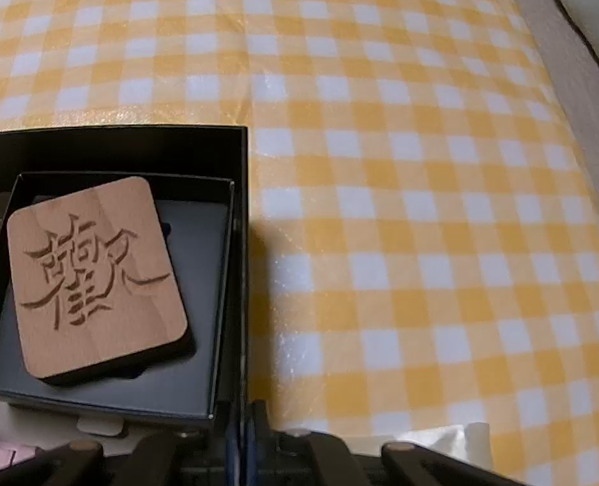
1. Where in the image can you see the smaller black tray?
107,388
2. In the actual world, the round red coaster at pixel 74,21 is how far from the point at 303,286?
no round red coaster in this image
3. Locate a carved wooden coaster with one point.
98,279
